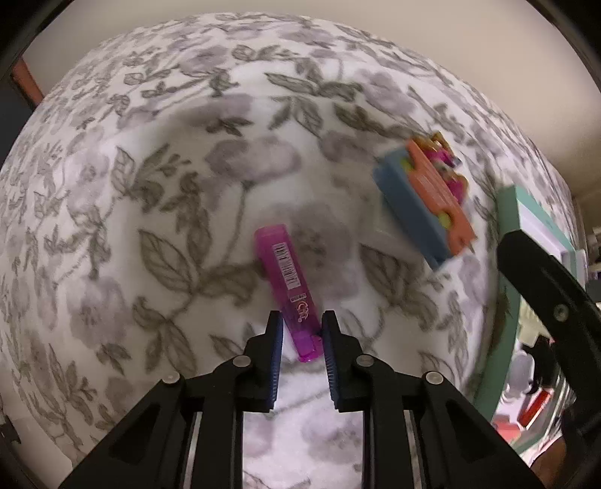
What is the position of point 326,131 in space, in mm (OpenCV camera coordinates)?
(19, -91, 148)

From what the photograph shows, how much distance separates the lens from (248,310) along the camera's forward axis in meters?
0.119

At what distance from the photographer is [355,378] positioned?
0.072 m

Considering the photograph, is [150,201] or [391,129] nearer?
[150,201]

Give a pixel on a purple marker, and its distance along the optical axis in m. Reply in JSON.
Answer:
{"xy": [288, 290], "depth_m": 0.114}

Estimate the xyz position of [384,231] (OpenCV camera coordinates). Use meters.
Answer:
(0.053, -0.017, 0.136)

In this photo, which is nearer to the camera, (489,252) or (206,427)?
(206,427)

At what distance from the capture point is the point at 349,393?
0.066m

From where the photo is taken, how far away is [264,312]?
120 millimetres

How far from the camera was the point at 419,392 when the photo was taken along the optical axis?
62 millimetres

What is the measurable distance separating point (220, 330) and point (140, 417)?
0.234 ft

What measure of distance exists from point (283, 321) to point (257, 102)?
159 mm

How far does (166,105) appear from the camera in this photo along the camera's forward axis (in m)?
0.143

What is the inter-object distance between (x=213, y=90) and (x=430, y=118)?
0.655 feet

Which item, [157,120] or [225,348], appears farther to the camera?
[157,120]

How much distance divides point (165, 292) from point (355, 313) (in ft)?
0.358

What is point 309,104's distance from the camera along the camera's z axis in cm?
15.2

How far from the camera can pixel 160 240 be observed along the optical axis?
0.122m
